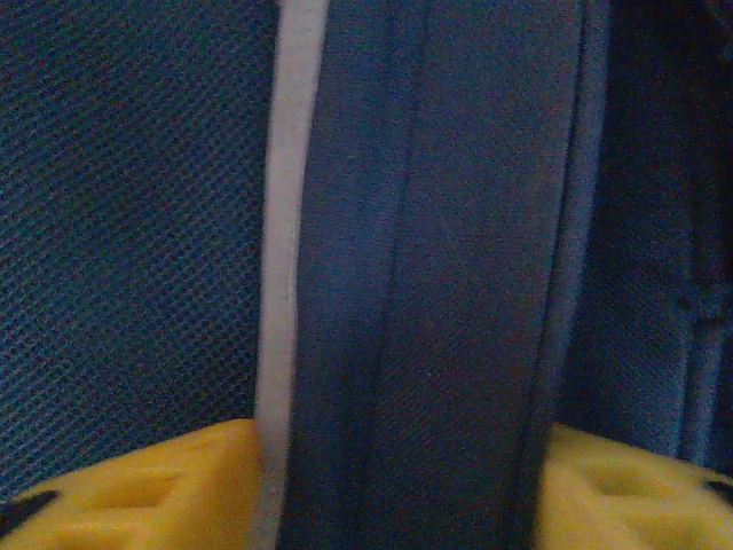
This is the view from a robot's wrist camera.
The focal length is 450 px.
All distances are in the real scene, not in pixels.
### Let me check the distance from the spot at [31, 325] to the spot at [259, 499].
56 millimetres

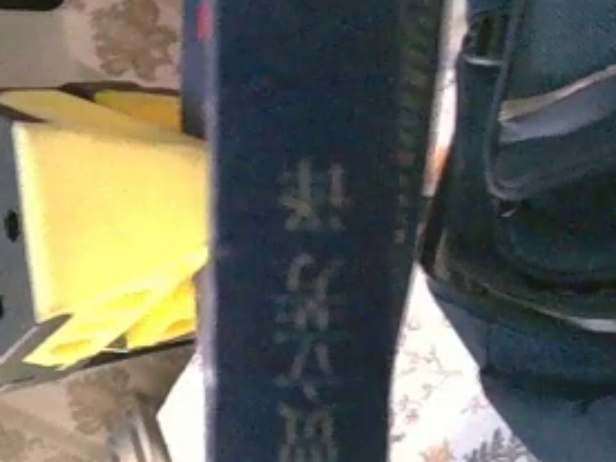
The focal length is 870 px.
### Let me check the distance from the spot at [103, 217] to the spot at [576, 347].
177 millimetres

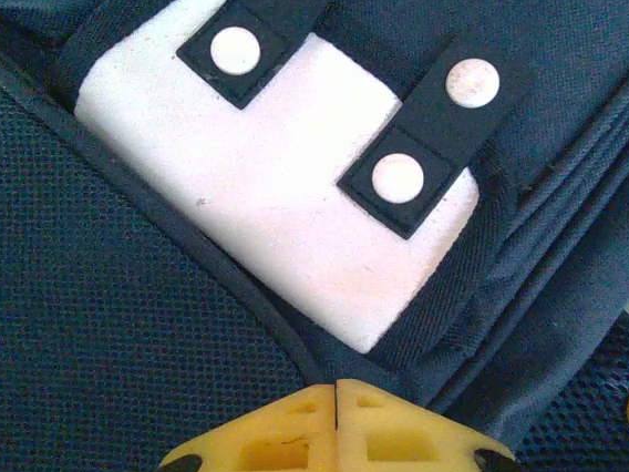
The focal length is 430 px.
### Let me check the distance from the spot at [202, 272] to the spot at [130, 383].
31 millimetres

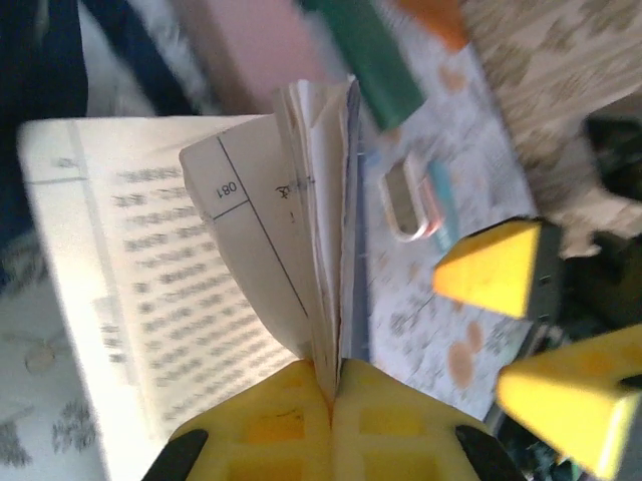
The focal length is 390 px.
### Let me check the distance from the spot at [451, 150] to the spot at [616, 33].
304 millimetres

